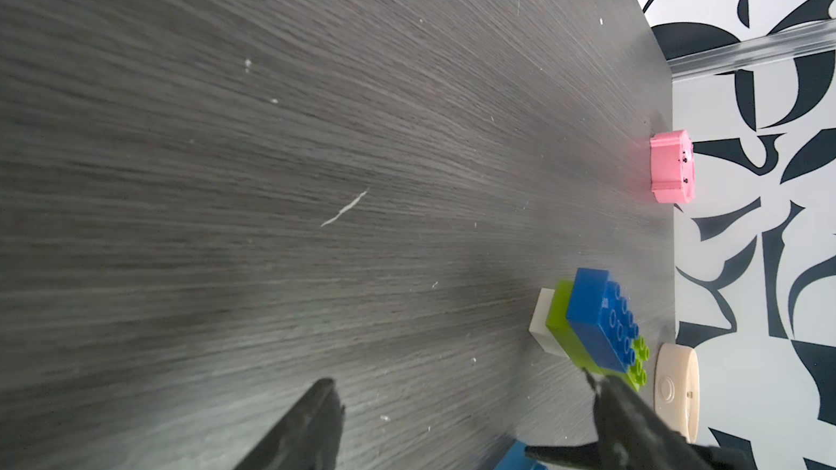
How far away from the viewer does the blue brick located at (600, 318) sit?
19.5 centimeters.
Please, the length of the blue brick located at (600, 318)?
6.5 centimeters.
